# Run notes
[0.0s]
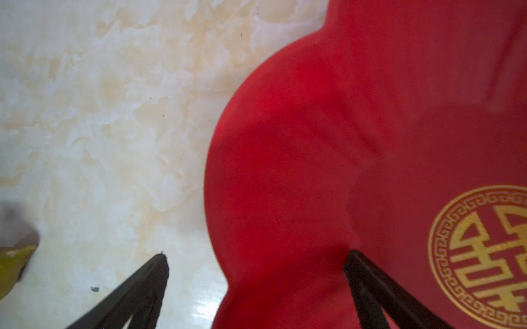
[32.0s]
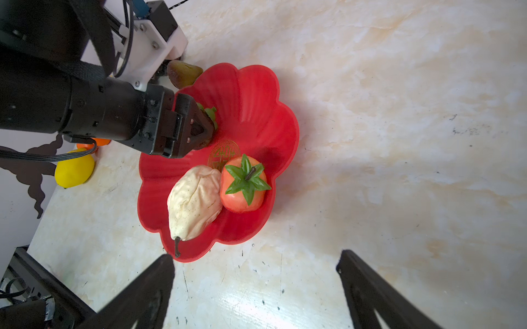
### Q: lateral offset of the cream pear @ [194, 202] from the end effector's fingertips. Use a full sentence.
The sideways correction needed to align the end effector with the cream pear @ [194, 202] is 7.2 cm left.

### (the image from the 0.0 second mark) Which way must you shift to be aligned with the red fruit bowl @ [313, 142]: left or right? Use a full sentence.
To line up with the red fruit bowl @ [313, 142], the gripper must shift right.

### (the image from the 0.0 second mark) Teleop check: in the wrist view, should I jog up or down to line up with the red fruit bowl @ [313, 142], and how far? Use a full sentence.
In the wrist camera image, the vertical offset of the red fruit bowl @ [313, 142] from the gripper's pointing line is 5.0 cm up.

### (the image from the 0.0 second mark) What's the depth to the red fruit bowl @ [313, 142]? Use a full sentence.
The scene depth at the red fruit bowl @ [313, 142] is 10.1 cm.

